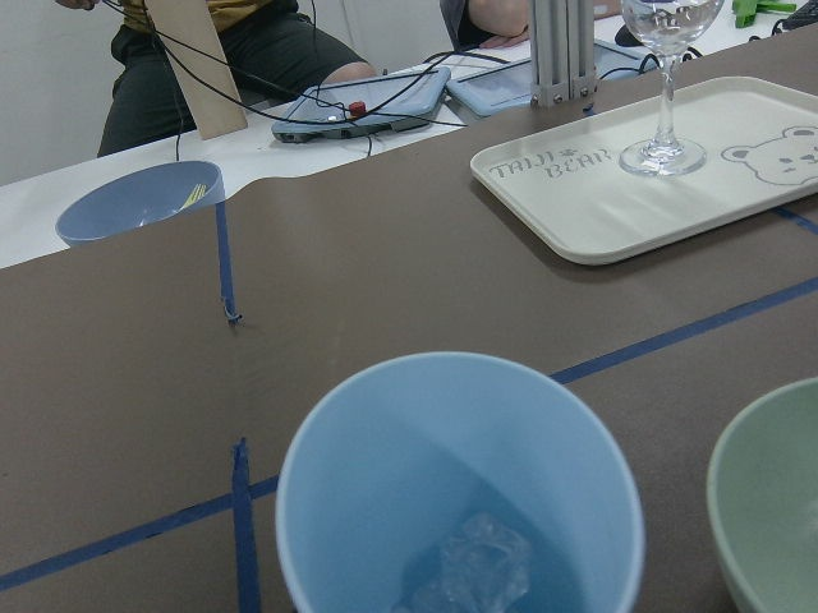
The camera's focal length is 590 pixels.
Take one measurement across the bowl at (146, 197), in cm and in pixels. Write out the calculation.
Real size ≈ 19.5 cm
Edges: (56, 224), (220, 173)
Size in pixels = √((220 − 56)² + (224 − 173)²) = 172 px
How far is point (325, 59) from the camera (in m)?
1.327
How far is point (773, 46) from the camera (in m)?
0.680
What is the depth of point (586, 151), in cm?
55.3
